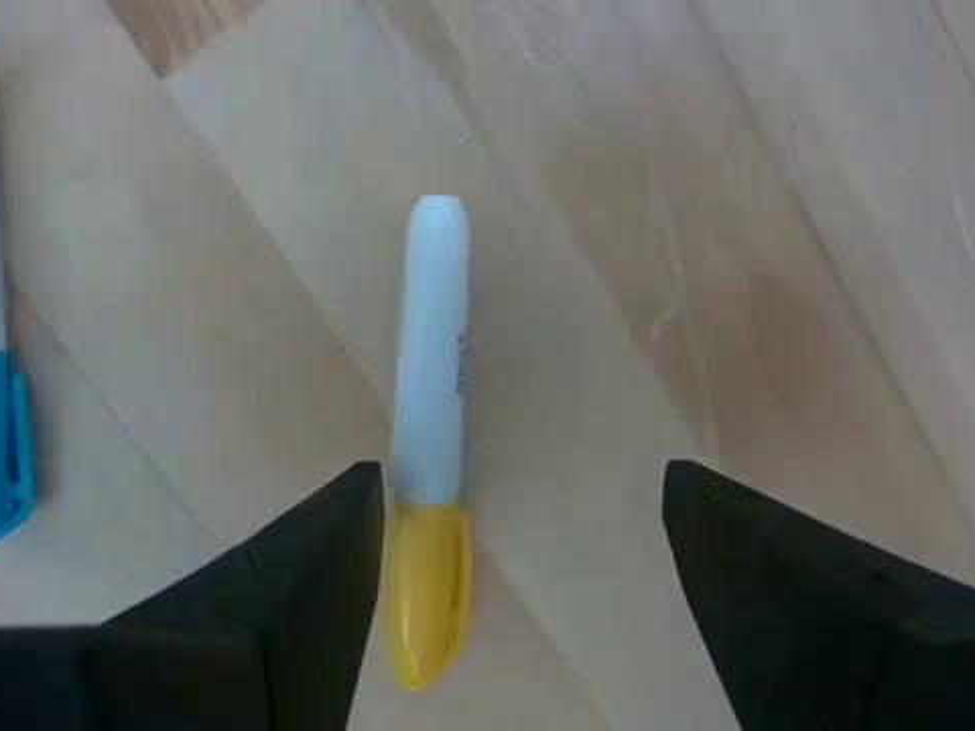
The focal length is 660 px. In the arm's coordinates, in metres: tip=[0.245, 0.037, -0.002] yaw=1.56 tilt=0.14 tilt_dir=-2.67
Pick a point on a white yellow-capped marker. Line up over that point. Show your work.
White yellow-capped marker: at (429, 435)
Spot straight below the gripper: (523, 461)
Gap right in the image ≈ -0.016 m
Gap up in the image ≈ 0.007 m
Image right, in the arm's axes = (cos(yaw), sin(yaw)) = (cos(1.56), sin(1.56)) = (0.011, 1.000)
Image up, in the arm's axes = (-sin(yaw), cos(yaw)) = (-1.000, 0.011)
Move = gap right × image right + gap up × image up = -0.016 × (0.011, 1.000) + 0.007 × (-1.000, 0.011) = (-0.007, -0.016) m
Goal = tip + move = (0.245, 0.037) + (-0.007, -0.016) = (0.238, 0.021) m
Length of the move = √((-0.007)² + (-0.016)²) = 0.017 m
Lined up before moving (within 0.02 m)? 0.017 < 0.02, so yes
